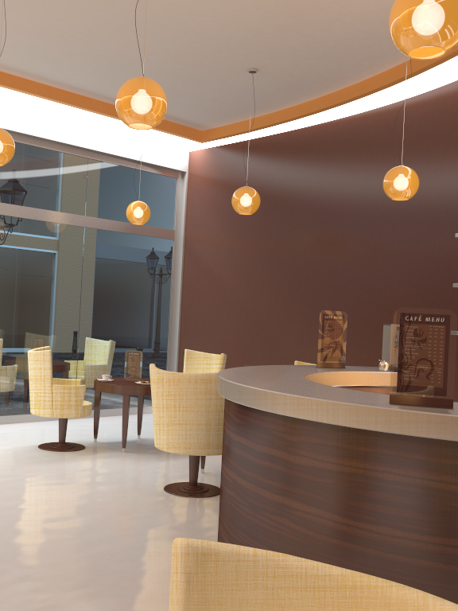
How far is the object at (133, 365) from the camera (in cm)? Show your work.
Edge pixels: (133, 349), (133, 378)
True size ≈ 31.2 cm
Size in the image = 378 − 349 = 29 px
Focal length ≈ 710 px
Depth = focal length × true size ÷ size in the image = 710 × 31.2 ÷ 29 = 763.9 cm
